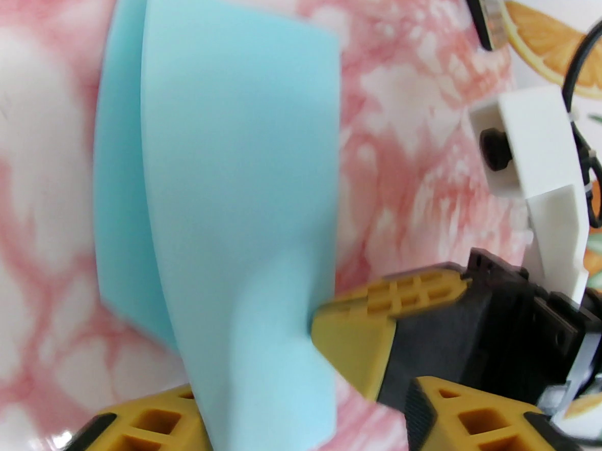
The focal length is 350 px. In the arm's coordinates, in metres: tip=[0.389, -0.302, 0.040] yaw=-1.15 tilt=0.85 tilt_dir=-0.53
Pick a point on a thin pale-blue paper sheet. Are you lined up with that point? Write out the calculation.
Thin pale-blue paper sheet: at (239, 166)
Where the gripper would land, going straight down: (236, 352)
Error right in the picture ≈ 0.002 m
Error up in the picture ≈ 0.065 m
Picture right, in the arm's axes = (cos(yaw), sin(yaw)) = (cos(-1.15), sin(-1.15)) = (0.408, -0.913)
Picture up, in the arm's axes = (-sin(yaw), cos(yaw)) = (0.913, 0.408)
Move = error right * picture right + error up * picture up = 0.002 * (0.408, -0.913) + 0.065 * (0.913, 0.408) = (0.060, 0.025) m
Goal = tip + move = (0.389, -0.302) + (0.060, 0.025) = (0.449, -0.277) m
Length of the move = sqrt(0.060^2 + 0.025^2) = 0.065 m
Lined up (within 0.02 m)? 0.065 >= 0.02, so no
